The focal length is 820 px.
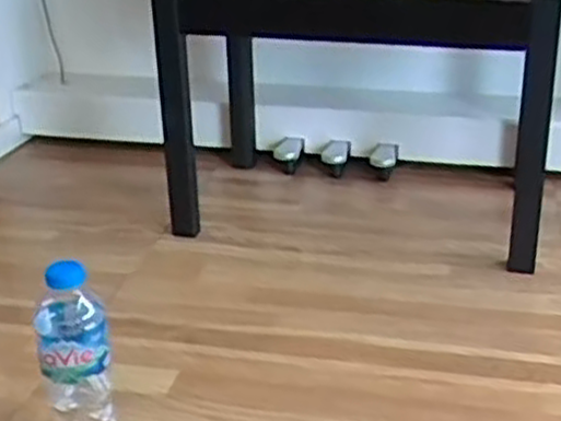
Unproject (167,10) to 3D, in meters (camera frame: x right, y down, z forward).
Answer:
(-0.157, -0.279, 1.134)

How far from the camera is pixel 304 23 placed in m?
1.240

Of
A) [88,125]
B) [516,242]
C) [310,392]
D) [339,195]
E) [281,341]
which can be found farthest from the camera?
[88,125]

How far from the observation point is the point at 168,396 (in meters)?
0.917

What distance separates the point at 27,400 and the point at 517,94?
91.2 cm

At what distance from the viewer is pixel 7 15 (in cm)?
157.7

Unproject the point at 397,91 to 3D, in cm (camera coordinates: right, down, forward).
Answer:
(21.9, -22.3, 151.8)

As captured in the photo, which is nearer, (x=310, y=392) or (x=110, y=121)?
(x=310, y=392)

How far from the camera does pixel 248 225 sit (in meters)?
1.303

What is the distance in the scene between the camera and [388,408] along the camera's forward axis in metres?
0.879

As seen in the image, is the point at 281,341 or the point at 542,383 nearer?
the point at 542,383

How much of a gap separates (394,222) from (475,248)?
14.1 cm

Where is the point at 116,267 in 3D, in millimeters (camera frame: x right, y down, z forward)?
(-229, 79, 1166)

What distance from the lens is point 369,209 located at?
4.337 ft

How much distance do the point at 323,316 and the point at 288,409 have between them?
0.627 feet

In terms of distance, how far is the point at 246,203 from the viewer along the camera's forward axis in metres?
1.382

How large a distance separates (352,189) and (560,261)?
37.6cm

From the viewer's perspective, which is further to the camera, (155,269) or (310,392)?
(155,269)

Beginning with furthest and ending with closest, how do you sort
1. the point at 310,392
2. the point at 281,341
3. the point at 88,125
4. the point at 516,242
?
the point at 88,125
the point at 516,242
the point at 281,341
the point at 310,392

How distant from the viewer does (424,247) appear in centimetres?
121.5

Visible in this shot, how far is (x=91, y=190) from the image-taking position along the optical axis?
1411 millimetres

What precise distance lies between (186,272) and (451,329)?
38.8cm

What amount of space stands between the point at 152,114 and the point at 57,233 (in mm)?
260
